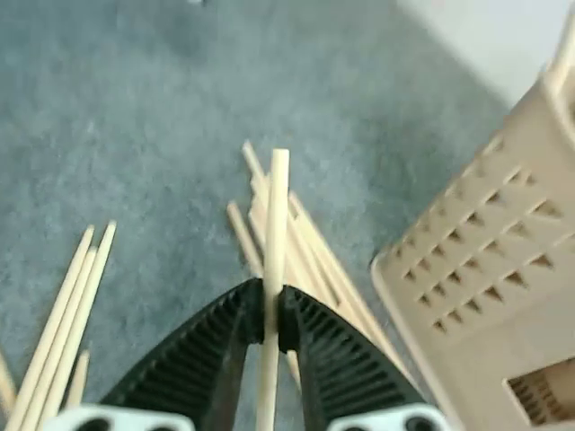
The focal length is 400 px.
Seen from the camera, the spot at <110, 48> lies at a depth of 31.2 centimeters.
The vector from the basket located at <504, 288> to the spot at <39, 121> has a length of 28.4 centimeters.
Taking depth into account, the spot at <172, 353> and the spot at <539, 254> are 14.5 centimeters apart.
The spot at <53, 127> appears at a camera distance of 25.9 centimeters.
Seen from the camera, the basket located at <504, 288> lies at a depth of 18.1 centimeters.
